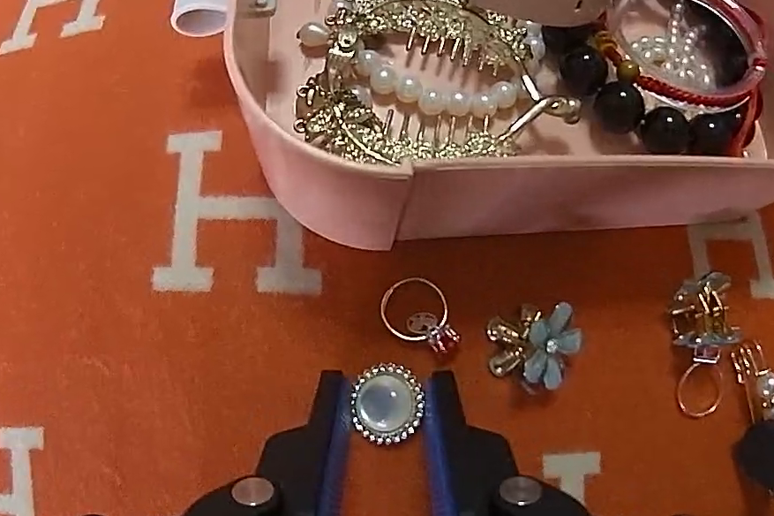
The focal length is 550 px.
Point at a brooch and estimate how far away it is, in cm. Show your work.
Location: (387, 402)
Edges: (387, 363), (387, 445)
Apparent size = 445 − 363 = 82 px
True size ≈ 2.0 cm
Depth = focal length × true size / apparent size = 550 × 2.0 / 82 = 13.4 cm
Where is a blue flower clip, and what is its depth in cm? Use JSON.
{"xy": [537, 343], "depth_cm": 12.1}
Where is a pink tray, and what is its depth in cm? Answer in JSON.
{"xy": [537, 206], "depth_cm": 12.2}
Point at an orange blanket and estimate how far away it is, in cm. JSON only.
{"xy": [51, 215], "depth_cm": 13.6}
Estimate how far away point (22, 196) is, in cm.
13.7
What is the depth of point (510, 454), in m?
0.09
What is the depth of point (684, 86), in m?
0.15
